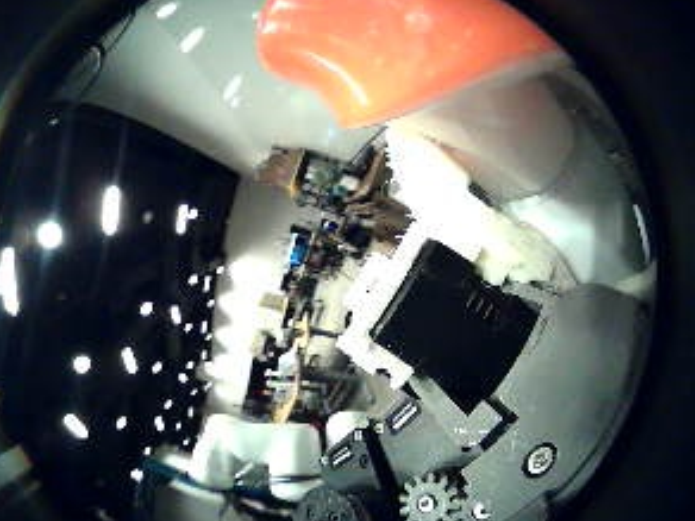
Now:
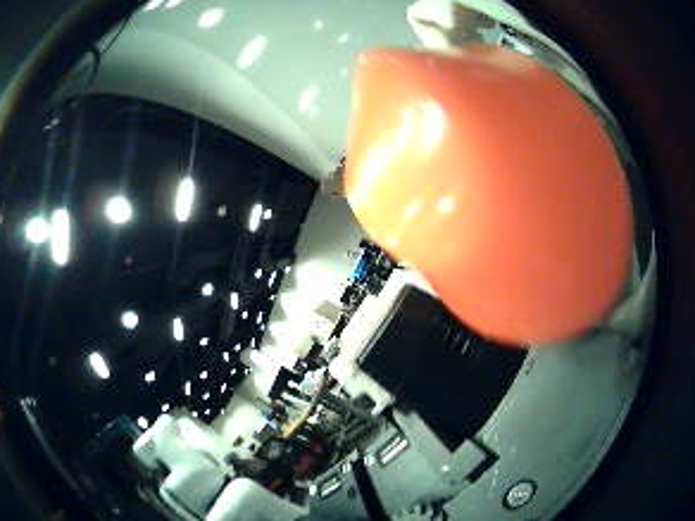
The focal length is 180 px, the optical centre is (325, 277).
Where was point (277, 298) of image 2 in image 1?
[216, 302]
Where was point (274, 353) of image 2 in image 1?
[228, 359]
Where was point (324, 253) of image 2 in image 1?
[254, 246]
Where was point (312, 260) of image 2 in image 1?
[244, 255]
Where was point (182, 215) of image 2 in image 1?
[108, 229]
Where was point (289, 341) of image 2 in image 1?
[239, 344]
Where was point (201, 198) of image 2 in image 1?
[125, 207]
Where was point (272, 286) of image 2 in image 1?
[209, 291]
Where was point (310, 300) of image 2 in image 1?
[251, 297]
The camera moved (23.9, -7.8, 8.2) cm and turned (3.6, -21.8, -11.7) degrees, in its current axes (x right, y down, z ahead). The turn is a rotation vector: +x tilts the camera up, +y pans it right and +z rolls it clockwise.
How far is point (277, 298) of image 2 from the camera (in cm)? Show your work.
Same point in image 1: (216, 302)
Lens distortion: too large to triangulate
Depth by eye: about 747.1 cm
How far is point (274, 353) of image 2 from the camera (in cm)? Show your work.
Same point in image 1: (228, 359)
Lens distortion: too large to triangulate
Depth by eye: about 742.4 cm
